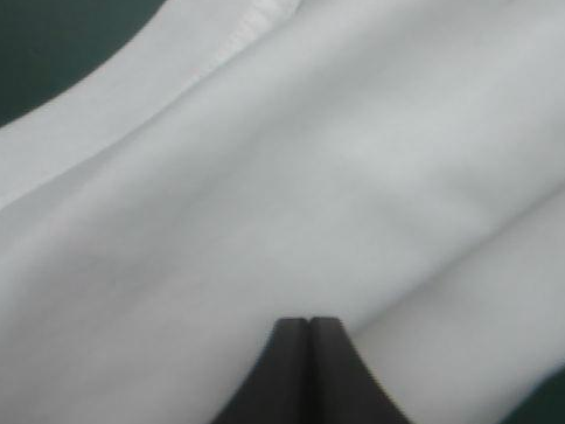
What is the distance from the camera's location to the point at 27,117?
144mm

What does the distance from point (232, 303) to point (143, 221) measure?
0.091 ft

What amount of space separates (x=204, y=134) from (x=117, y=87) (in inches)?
1.18

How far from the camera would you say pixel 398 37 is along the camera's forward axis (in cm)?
13.3

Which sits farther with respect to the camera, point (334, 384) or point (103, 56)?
point (103, 56)

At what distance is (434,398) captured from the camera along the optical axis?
0.473 feet

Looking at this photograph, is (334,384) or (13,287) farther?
(13,287)

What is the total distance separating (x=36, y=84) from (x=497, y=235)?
119 mm

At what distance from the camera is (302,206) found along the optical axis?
135mm

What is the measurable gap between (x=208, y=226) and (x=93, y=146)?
1.36 inches

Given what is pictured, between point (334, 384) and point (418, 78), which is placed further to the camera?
point (418, 78)

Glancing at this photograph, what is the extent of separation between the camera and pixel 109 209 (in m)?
0.13

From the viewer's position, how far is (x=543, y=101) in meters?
0.13

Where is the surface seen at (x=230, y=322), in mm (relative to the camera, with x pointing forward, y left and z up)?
(136, 12, -26)

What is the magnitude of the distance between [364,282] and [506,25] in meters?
0.07

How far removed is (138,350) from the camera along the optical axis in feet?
0.44

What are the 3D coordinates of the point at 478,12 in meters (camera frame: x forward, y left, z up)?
(0.135, -0.046, 0.047)

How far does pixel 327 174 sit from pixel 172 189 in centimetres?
3.6

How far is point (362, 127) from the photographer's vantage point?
134 millimetres

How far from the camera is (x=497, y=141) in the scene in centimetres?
13.4

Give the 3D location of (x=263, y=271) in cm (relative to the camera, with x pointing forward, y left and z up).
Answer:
(13.5, 0.4, -1.4)
